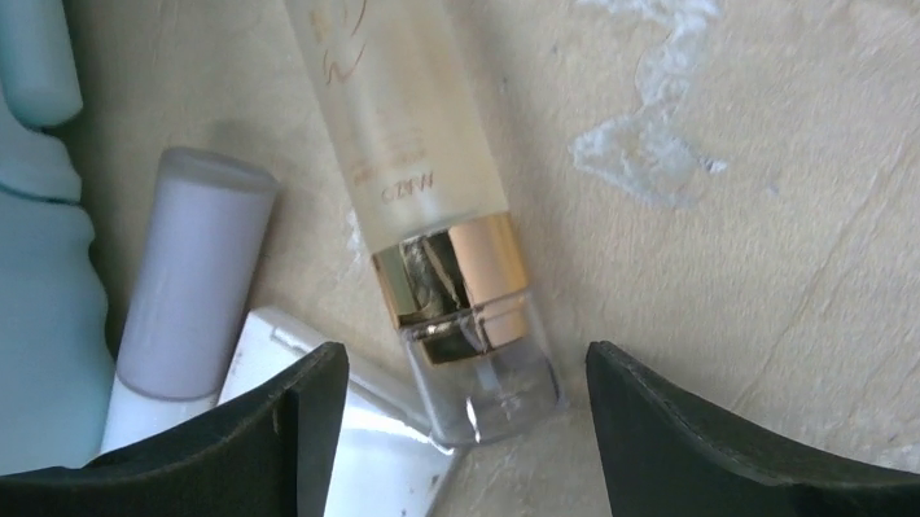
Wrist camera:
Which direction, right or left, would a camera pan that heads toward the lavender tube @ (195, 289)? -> left
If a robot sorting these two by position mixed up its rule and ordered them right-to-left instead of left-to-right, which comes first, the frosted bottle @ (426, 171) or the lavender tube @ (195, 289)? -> the frosted bottle
